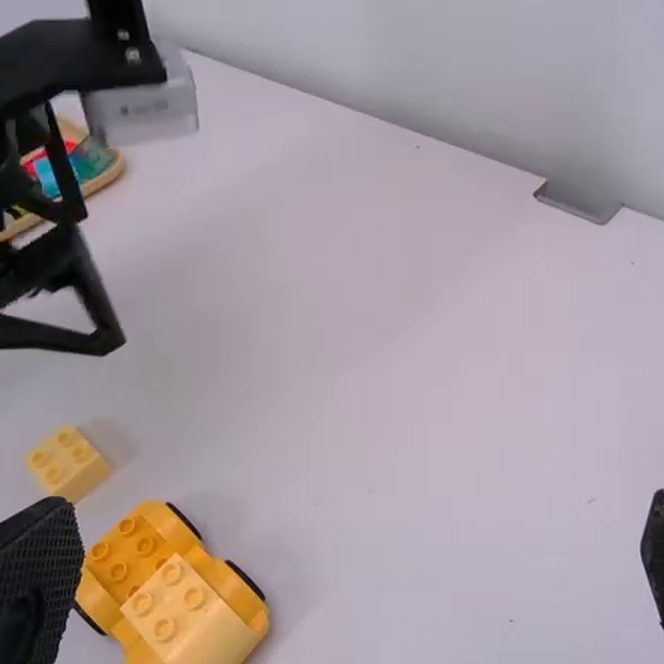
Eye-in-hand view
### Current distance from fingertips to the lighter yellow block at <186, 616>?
19.6 cm

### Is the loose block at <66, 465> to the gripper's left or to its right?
left

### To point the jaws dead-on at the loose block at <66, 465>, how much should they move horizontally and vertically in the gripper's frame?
left: 16.3 cm / down: 14.7 cm

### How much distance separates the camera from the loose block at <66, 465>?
32.7 cm

